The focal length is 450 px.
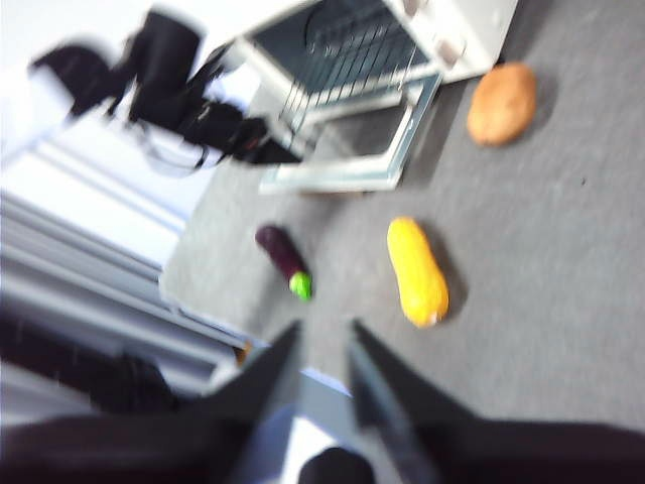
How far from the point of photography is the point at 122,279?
1598 millimetres

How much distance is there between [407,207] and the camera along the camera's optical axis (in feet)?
1.84

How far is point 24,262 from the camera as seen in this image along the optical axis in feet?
4.63

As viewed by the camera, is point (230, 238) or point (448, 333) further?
point (230, 238)

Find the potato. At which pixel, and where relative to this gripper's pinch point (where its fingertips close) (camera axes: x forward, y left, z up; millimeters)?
(501, 104), offset (325, -172, 163)

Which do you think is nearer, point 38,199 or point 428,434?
point 428,434

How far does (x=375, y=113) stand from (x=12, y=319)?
21.08 inches

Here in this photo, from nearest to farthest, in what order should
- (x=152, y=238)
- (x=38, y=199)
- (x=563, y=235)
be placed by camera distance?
1. (x=563, y=235)
2. (x=38, y=199)
3. (x=152, y=238)

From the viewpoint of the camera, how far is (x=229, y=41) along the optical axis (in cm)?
67.1

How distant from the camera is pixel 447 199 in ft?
1.71

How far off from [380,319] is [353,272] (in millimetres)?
84

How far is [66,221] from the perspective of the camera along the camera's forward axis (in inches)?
57.83

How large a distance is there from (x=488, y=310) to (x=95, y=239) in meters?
1.46

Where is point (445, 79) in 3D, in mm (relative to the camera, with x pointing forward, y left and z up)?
(567, -143, 201)

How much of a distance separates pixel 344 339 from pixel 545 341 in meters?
0.23

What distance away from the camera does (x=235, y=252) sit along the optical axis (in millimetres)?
789

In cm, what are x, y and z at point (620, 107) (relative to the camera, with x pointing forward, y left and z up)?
(42.8, -27.2, 12.5)

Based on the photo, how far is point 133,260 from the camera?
1628 millimetres
